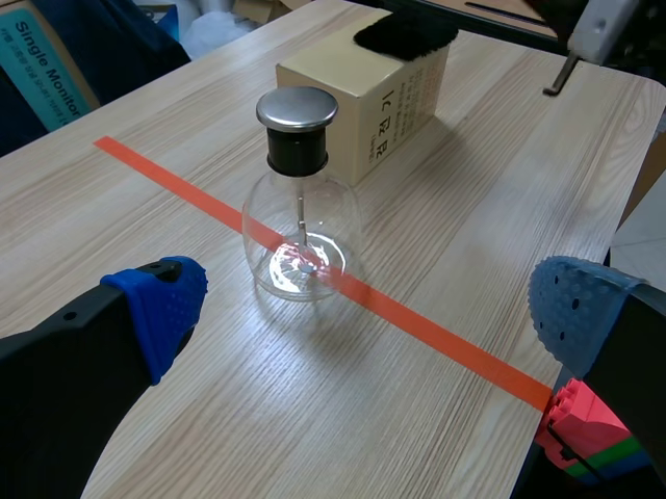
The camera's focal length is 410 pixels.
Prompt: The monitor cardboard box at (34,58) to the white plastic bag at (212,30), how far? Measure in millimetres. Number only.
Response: 1622

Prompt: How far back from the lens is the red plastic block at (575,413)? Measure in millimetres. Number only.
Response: 258

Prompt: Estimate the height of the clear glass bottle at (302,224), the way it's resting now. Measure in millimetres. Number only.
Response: 153

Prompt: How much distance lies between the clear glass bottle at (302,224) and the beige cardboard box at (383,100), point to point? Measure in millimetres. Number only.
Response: 174

